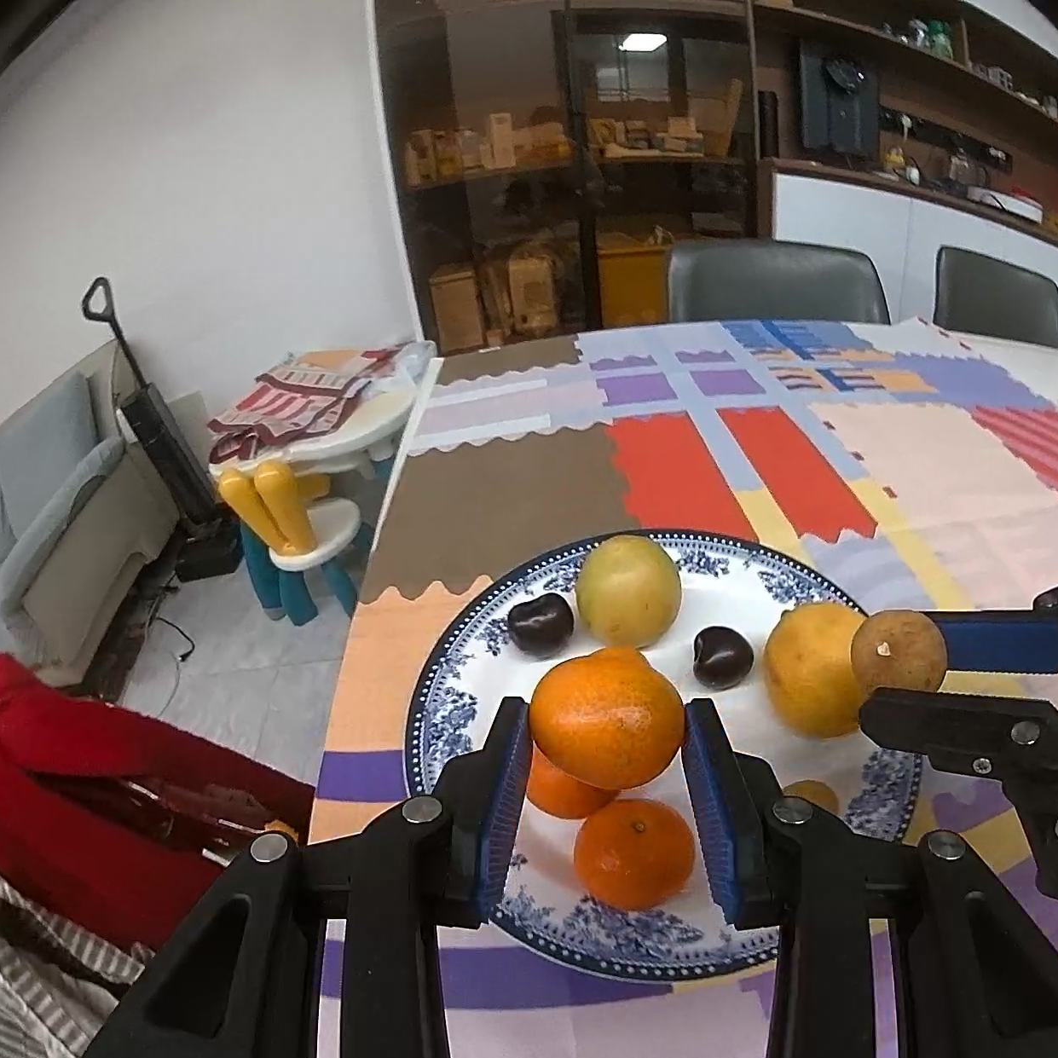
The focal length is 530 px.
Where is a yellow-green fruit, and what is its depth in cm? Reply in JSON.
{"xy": [628, 590], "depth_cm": 22.4}
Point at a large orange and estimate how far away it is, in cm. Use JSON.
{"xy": [604, 717], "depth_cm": 10.3}
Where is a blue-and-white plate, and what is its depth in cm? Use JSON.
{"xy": [742, 586], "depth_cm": 26.5}
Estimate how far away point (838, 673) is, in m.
0.178
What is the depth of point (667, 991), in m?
0.140
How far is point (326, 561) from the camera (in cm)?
114.7
